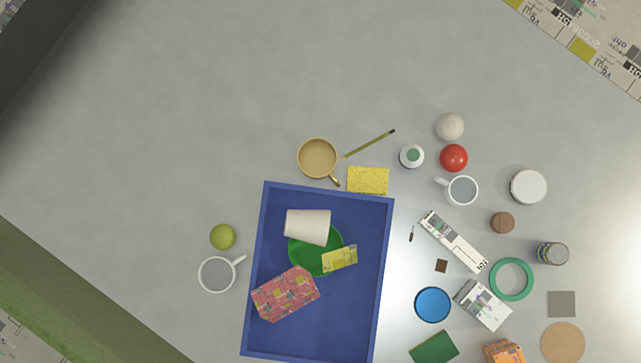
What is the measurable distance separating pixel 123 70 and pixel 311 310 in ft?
2.337

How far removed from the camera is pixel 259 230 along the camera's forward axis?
271.5cm

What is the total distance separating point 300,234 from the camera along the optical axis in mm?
2691

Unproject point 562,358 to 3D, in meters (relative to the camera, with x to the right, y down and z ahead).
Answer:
(0.559, 0.409, 2.772)

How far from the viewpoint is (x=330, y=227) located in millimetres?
2766

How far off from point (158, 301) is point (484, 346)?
763mm

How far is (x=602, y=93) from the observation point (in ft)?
9.198

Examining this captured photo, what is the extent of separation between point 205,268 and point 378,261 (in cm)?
40.1

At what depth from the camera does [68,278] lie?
131.18 inches

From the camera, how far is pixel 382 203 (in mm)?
2754

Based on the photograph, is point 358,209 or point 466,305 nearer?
point 466,305

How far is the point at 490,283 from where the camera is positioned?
276.3 cm

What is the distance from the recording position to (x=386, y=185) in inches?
108.45

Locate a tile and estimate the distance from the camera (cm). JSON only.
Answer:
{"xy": [562, 304], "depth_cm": 277.7}

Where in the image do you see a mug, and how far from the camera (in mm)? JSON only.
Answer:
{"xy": [459, 190], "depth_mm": 2790}

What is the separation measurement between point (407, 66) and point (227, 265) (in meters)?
0.626

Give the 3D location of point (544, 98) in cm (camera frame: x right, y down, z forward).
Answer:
(52.5, -19.4, 280.3)

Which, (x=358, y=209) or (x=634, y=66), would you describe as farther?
(x=634, y=66)
